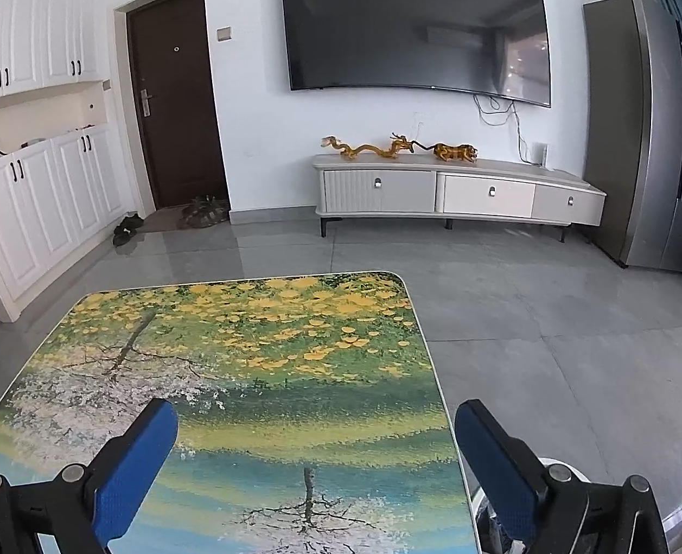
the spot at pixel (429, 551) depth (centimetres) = 17.1
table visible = Yes
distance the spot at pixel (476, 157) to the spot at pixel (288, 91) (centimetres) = 117.1
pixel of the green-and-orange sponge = Not in frame
